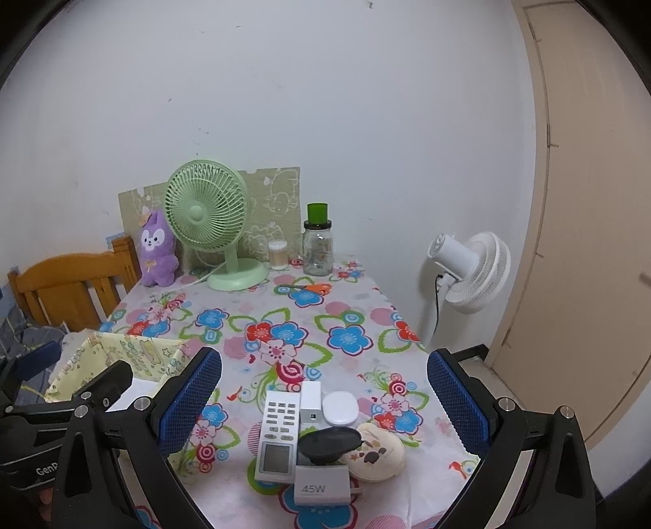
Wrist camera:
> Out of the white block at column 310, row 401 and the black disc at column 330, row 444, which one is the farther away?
white block
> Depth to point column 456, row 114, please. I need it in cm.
65
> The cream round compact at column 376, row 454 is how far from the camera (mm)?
232
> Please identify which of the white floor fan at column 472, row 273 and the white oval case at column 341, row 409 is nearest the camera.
white oval case
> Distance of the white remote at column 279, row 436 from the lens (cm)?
24
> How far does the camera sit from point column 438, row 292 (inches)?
30
